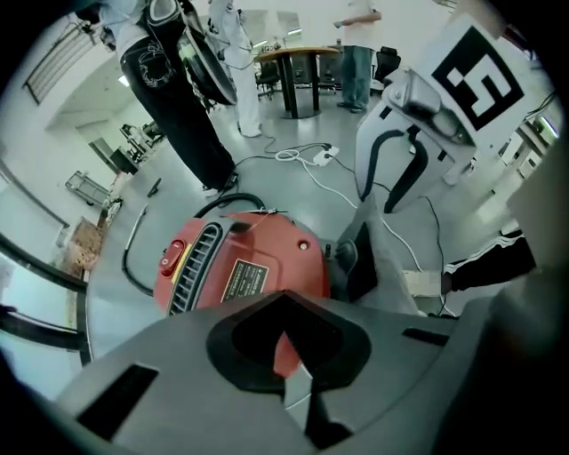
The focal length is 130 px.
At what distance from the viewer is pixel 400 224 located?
1.826 feet

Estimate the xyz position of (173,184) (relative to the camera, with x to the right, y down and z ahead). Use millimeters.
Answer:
(-1101, -423, 1097)

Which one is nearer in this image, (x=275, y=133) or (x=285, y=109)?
(x=275, y=133)

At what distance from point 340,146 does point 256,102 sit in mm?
928

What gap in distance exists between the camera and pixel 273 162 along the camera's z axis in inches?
37.01

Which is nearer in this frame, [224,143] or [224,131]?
[224,143]

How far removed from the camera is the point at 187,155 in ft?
2.082

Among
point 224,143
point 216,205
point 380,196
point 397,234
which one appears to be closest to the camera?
point 397,234

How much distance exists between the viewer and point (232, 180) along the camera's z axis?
0.843 meters

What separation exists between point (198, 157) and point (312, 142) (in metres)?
0.866

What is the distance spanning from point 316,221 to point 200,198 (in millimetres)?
823

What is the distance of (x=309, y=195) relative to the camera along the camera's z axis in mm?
733

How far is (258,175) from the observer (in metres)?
0.891

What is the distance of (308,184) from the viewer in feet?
2.534

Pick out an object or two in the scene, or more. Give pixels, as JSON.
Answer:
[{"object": "table", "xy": [298, 63]}, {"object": "black hose", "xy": [125, 269]}]

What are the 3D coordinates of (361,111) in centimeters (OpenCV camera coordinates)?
(100.9, -149.7, 128.1)

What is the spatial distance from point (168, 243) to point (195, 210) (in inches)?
11.62

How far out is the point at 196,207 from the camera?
847 mm
